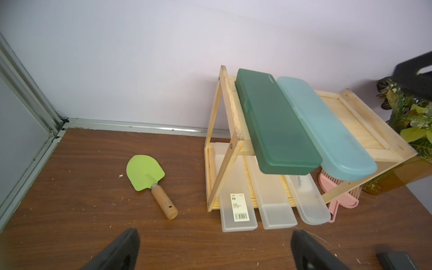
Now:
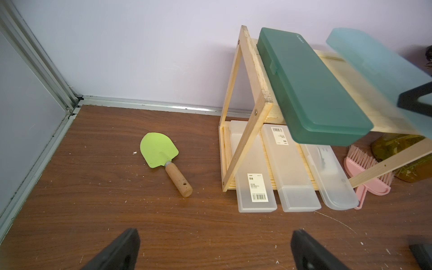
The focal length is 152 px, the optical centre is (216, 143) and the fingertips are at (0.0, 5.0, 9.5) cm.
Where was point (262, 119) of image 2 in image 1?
[236, 152]
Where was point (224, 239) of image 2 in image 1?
[209, 259]
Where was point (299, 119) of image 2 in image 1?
[264, 155]
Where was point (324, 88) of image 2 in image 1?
[285, 127]
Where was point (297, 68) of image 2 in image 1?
[265, 109]
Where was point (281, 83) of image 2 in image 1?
[252, 121]
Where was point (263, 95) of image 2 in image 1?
[236, 133]
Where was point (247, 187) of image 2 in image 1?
[230, 207]
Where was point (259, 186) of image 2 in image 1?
[241, 206]
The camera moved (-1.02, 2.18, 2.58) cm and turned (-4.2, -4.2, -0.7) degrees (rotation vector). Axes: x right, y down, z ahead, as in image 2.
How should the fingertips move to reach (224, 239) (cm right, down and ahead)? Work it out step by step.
Same point in image 1: (209, 259)
Lens distortion: small
With the camera's turn undone = (209, 259) rotated by (4.2, 4.2, 0.7) degrees = (219, 242)
Parallax in x = 219 - 224 = -5 px, too small to triangulate
Depth: about 29.0 cm
Right of the camera: about 1.6 cm
Down from the camera: about 17.0 cm
From the fingertips = (right, down, depth) - fingertips = (1.6, 17.0, 29.0) - (0.0, 5.0, 9.5) = (1.6, 12.0, 19.5) cm
Between the fingers? no
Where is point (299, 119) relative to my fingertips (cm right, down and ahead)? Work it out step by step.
Same point in image 1: (264, 155)
Lens distortion: small, but non-square pixels can throw off triangulation
Depth: about 13.8 cm
Right of the camera = (x - centre x) * depth / focal length = (299 - 216) * 13.8 / 152 = 7.5 cm
Down from the camera = (y - centre y) * depth / focal length = (119 - 143) * 13.8 / 152 = -2.2 cm
From the fingertips = (right, down, depth) - fingertips = (7.5, -2.2, 13.8) - (0.0, 5.0, 9.5) = (7.5, -7.2, 4.3) cm
Between the fingers? no
